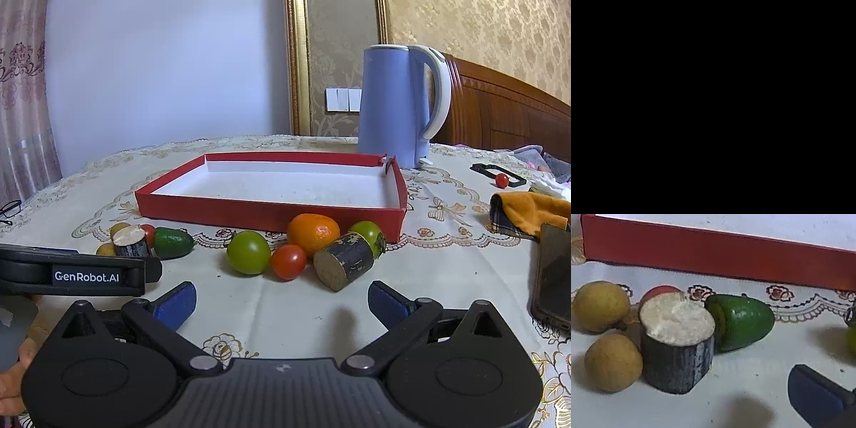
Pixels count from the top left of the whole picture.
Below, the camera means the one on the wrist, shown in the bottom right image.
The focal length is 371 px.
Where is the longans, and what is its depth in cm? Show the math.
Location: (612, 363)
Edges: (600, 337), (625, 388)
Apparent span = sqrt((625 - 600)^2 + (388 - 337)^2) = 57 px
Real span ≈ 2.6 cm
Distance from the camera = focal length * real span / apparent span = 371 * 2.6 / 57 = 16.9 cm
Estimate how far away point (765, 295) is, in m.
0.233
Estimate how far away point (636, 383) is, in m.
0.170
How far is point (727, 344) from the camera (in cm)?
18.2
